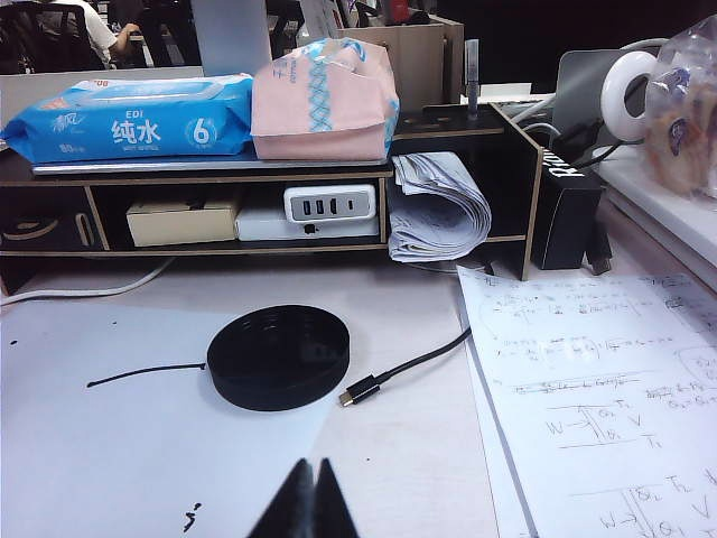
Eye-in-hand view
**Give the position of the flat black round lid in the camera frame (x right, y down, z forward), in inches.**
[-2.5, 2.5, 14.4]

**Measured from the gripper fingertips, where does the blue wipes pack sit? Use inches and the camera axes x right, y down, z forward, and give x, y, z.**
[-7.1, -6.1, 12.3]

